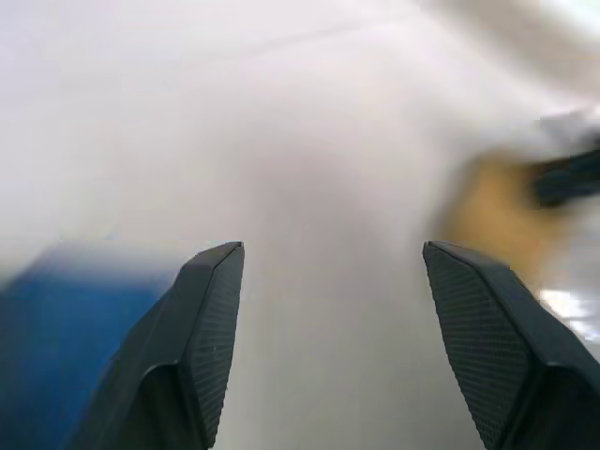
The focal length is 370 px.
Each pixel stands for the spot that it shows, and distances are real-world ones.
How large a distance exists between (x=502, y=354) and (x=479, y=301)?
0.011 metres

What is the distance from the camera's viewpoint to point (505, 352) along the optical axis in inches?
2.47

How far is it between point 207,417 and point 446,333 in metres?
0.056

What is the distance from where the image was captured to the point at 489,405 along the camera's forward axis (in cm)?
6.8

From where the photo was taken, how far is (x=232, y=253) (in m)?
0.089

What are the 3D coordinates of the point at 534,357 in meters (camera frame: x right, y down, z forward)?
(0.036, 0.020, 0.057)

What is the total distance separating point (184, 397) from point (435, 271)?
2.64 inches

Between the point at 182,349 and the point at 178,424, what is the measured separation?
0.044ft

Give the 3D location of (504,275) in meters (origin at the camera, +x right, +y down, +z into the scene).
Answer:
(0.041, 0.010, 0.073)

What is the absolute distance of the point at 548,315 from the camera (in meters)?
0.063

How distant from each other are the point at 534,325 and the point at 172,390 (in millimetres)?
60

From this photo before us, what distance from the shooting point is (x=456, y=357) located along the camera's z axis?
81mm

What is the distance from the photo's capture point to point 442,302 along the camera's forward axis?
9.2 centimetres

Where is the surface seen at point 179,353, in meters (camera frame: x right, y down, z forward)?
(-0.019, 0.020, 0.058)

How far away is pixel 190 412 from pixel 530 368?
0.181ft

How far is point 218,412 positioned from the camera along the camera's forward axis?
0.243ft

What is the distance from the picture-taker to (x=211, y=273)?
0.074 meters

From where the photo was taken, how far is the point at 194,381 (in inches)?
2.38
